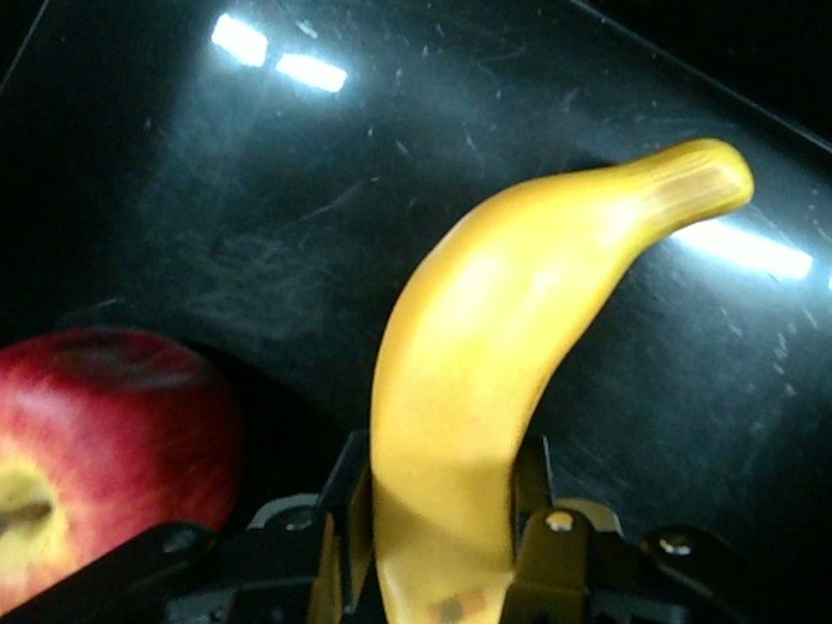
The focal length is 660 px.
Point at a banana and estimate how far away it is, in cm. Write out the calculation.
Position in the image: (506, 294)
Endpoints: (381, 585), (622, 164)
Span in the image = sqrt((622 - 381)^2 + (585 - 164)^2) = 485 px
True span ≈ 10.4 cm
Depth = focal length * true span / span in the image = 660 * 10.4 / 485 = 14.2 cm
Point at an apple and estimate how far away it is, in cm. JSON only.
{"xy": [84, 436], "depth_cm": 14.1}
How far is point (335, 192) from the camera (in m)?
0.197
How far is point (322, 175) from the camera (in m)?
0.197
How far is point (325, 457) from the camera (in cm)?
19.9
